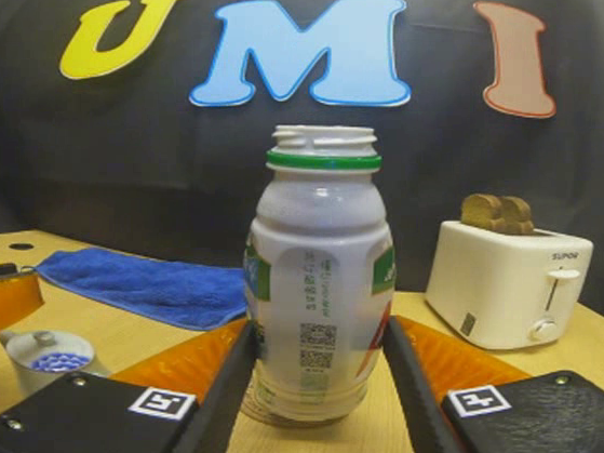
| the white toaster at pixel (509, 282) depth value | 11.6 in. |
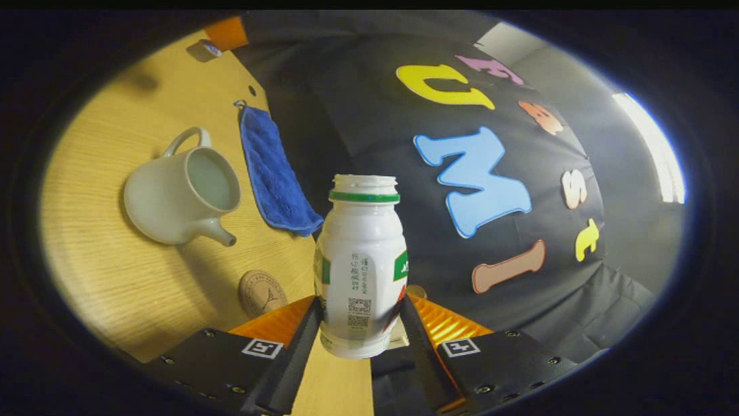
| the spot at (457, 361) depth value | 2.3 in. |
